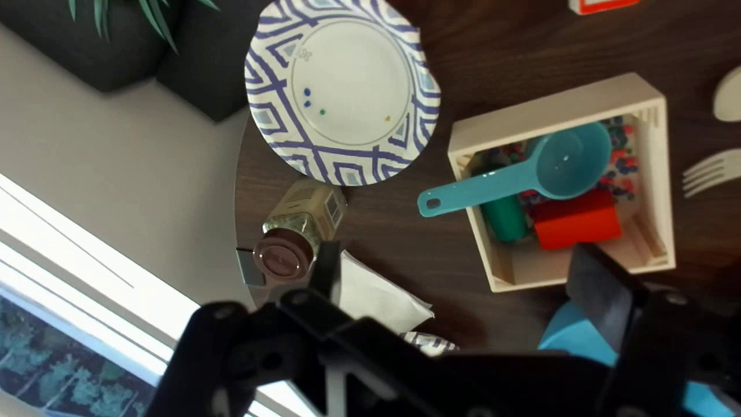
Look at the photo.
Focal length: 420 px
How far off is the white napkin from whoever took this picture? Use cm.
44.6 centimeters.
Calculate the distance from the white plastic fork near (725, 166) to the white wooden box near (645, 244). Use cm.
8.1 centimeters.
